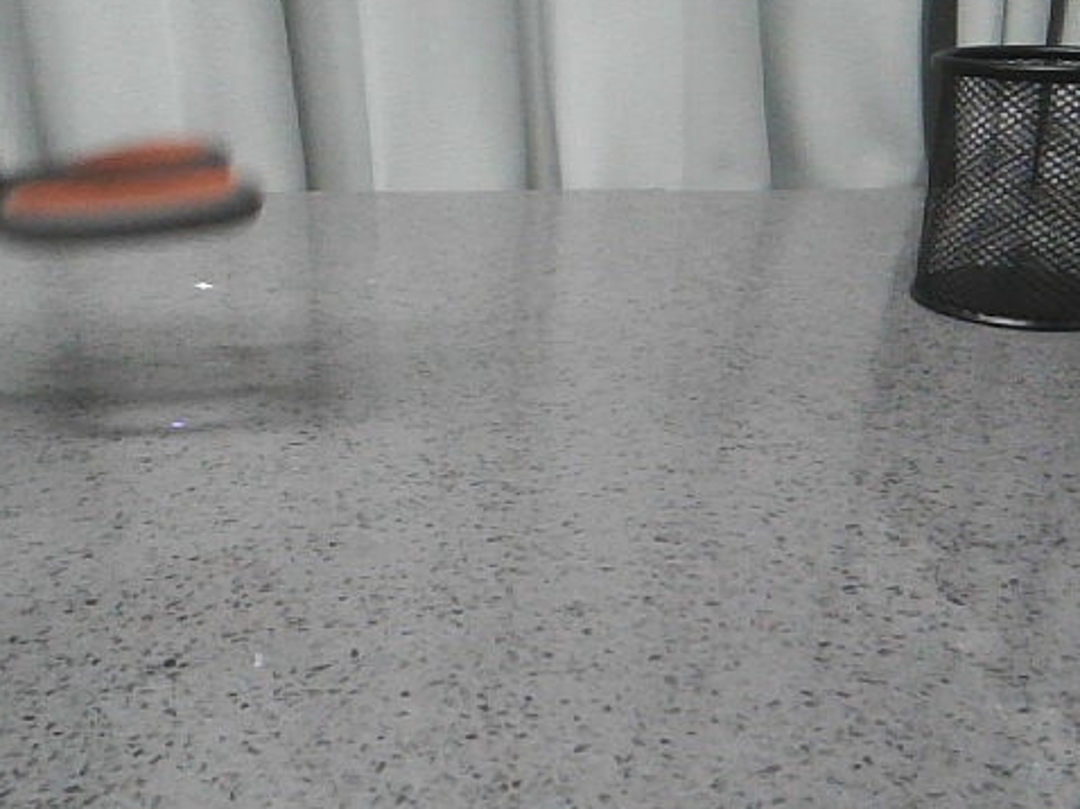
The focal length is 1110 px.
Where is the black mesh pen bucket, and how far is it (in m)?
(1042, 229), 0.409 m
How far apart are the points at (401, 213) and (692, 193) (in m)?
0.177
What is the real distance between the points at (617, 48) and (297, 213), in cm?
21.6
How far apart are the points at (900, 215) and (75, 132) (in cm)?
52.8
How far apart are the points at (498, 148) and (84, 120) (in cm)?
26.5
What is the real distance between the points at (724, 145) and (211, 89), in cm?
30.2
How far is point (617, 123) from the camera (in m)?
0.660
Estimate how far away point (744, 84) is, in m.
0.648
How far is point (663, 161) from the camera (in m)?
0.667
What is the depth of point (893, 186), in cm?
71.0
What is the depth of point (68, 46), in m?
0.687
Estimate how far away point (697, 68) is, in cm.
63.8
